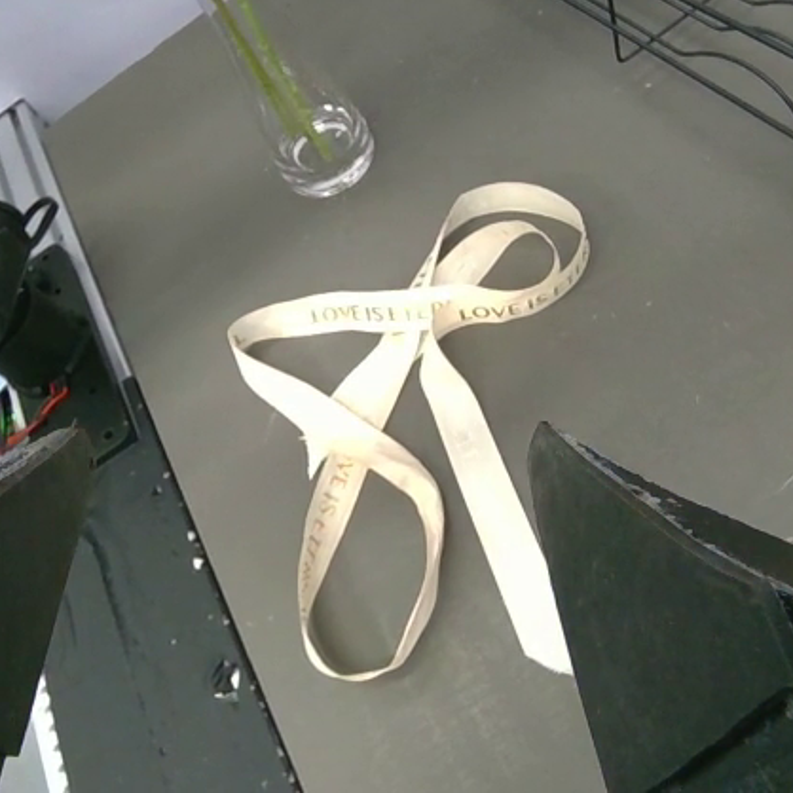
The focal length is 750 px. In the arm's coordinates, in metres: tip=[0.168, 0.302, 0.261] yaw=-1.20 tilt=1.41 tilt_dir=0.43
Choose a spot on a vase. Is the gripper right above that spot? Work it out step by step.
Vase: at (313, 139)
Where the gripper would land: (499, 636)
Offset right in the picture: about -0.077 m
Offset up in the picture: about 0.297 m
Picture right, in the arm's axes = (cos(yaw), sin(yaw)) = (cos(-1.20), sin(-1.20)) = (0.362, -0.932)
Picture up, in the arm's axes = (-sin(yaw), cos(yaw)) = (0.932, 0.362)
Move = offset right * picture right + offset up * picture up = -0.077 * (0.362, -0.932) + 0.297 * (0.932, 0.362) = (0.249, 0.179) m
New position = tip + move = (0.168, 0.302) + (0.249, 0.179) = (0.417, 0.481) m
Length of the move = sqrt(0.249^2 + 0.179^2) = 0.307 m
Lined up (within 0.02 m)? 0.307 >= 0.02, so no
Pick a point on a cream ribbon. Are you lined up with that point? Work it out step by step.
Cream ribbon: at (463, 425)
Where the gripper would land: (499, 636)
Offset right in the picture: about -0.007 m
Offset up in the picture: about 0.107 m
Picture right, in the arm's axes = (cos(yaw), sin(yaw)) = (cos(-1.20), sin(-1.20)) = (0.362, -0.932)
Picture up, in the arm's axes = (-sin(yaw), cos(yaw)) = (0.932, 0.362)
Move = offset right * picture right + offset up * picture up = -0.007 * (0.362, -0.932) + 0.107 * (0.932, 0.362) = (0.097, 0.045) m
New position = tip + move = (0.168, 0.302) + (0.097, 0.045) = (0.265, 0.347) m
Length of the move = sqrt(0.097^2 + 0.045^2) = 0.107 m
Lined up (within 0.02 m)? 0.107 >= 0.02, so no
